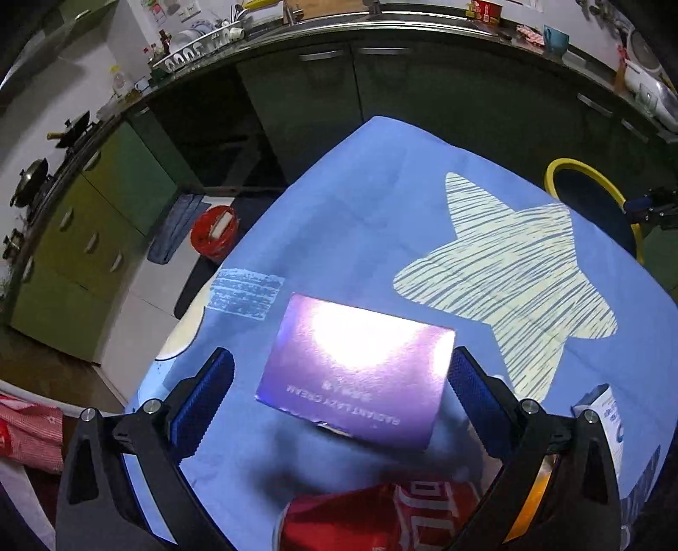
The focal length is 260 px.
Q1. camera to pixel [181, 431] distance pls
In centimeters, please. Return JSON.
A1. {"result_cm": 6.1}

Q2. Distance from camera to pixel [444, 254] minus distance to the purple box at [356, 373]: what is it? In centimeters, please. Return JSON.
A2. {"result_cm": 9.9}

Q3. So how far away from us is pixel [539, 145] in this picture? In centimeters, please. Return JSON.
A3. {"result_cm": 52.6}

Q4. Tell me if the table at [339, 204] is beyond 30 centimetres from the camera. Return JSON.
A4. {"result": false}

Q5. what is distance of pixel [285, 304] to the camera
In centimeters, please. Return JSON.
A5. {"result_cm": 19.7}

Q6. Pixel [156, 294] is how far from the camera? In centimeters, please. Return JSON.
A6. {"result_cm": 117.1}

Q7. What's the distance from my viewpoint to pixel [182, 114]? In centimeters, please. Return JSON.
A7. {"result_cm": 82.4}

